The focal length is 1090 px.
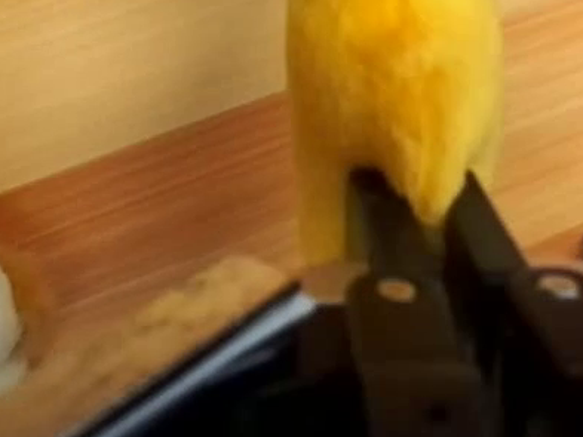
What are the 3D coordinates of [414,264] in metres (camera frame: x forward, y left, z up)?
(0.134, -0.015, -0.005)

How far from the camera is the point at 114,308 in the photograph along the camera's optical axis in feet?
0.80

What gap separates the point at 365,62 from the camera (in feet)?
0.53

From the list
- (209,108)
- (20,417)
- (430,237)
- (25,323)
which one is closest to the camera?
(20,417)

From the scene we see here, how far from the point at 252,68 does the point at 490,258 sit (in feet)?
0.35

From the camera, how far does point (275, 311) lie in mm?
121

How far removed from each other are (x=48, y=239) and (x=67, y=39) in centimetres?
4.4

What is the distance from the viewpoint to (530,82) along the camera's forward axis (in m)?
0.26

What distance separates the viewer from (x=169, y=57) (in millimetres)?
228

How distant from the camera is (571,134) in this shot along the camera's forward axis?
0.875 ft

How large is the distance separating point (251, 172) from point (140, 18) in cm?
4.4

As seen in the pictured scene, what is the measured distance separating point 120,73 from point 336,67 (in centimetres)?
7.4

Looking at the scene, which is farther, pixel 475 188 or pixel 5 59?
pixel 5 59

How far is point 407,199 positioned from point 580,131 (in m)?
0.12

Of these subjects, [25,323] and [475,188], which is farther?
[25,323]

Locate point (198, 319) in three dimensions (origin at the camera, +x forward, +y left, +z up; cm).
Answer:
(11.9, 1.0, -1.1)

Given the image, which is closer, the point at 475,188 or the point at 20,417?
the point at 20,417

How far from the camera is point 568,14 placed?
25.6 centimetres

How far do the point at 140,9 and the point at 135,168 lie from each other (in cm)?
3.5

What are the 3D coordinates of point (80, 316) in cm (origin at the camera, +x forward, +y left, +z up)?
(24.1, 4.7, -2.1)

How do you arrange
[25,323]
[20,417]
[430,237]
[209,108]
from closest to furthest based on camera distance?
[20,417] → [430,237] → [25,323] → [209,108]

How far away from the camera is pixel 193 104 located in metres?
0.23

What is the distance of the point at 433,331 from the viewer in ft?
0.38
